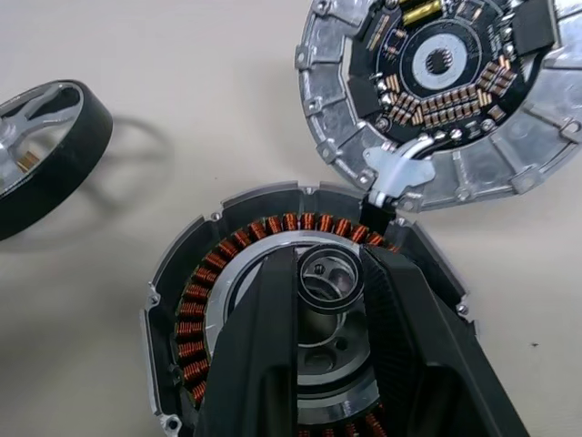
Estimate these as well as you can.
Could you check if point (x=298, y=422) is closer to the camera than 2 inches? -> Nope
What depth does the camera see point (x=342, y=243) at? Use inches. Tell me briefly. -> 4.7 inches, roughly.
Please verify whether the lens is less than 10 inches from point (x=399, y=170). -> Yep
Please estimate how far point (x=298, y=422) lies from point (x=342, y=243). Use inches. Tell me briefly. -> 2.1 inches
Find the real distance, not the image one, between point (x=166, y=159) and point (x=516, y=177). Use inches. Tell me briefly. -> Approximately 5.6 inches.
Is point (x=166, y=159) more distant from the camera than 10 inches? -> Nope
